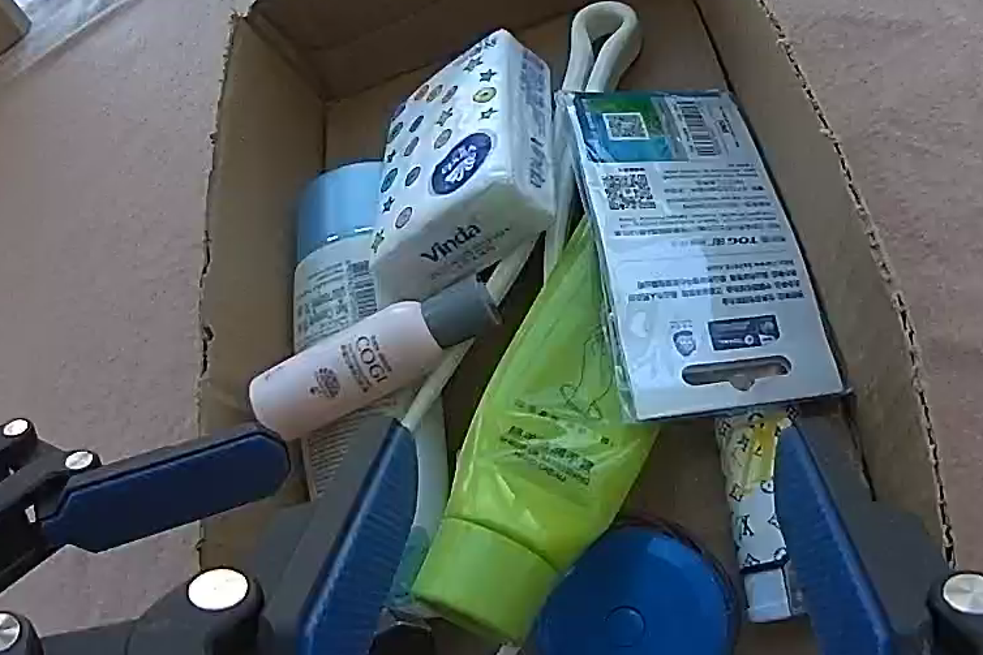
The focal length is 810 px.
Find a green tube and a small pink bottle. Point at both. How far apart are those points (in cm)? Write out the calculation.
Green tube: at (548, 461), depth ≈ 17.7 cm
Small pink bottle: at (381, 356), depth ≈ 20.1 cm
Offset across the image ≈ 4.9 cm
Depth offset = 20.1 - 17.7 = 2.4 cm
Distance = √(offset across the image² + depth offset²) = √(4.9² + 2.4²) = 5.5 cm
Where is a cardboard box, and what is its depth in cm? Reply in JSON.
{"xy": [330, 50], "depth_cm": 29.9}
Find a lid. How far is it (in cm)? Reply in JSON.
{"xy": [483, 578], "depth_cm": 15.6}
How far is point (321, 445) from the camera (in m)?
0.21
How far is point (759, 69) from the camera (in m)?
0.22
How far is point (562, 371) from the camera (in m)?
0.20
